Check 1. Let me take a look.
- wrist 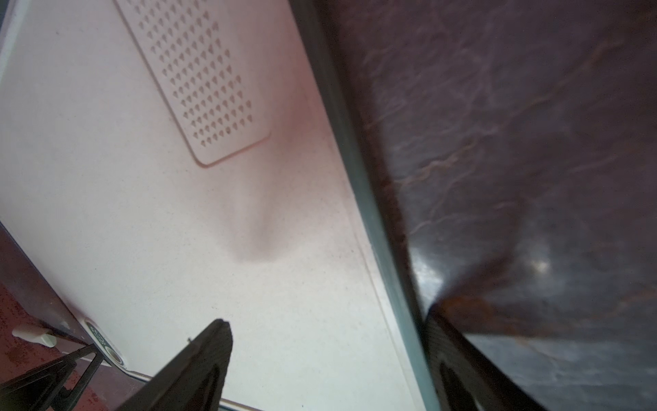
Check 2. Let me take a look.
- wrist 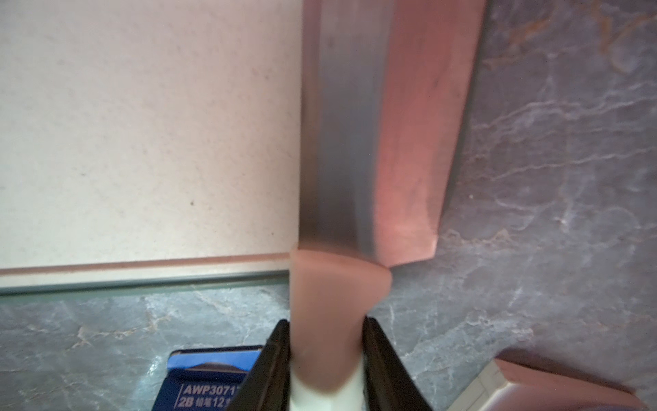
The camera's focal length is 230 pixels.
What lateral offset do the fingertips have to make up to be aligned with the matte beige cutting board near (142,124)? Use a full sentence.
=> The arm's lateral step to align the jaws with the matte beige cutting board near (142,124) is 0.053m to the left.
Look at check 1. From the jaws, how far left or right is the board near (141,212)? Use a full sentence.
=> Taken left-right from the claw, the board near (141,212) is located 0.100m to the left.
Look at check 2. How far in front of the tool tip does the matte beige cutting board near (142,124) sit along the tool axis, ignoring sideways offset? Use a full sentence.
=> For the fingertips to be even with the matte beige cutting board near (142,124), the arm must advance 0.005m.
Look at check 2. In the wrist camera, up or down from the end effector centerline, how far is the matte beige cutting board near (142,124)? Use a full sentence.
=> To line the gripper up with the matte beige cutting board near (142,124) in its own frame, it must move 0.077m up.
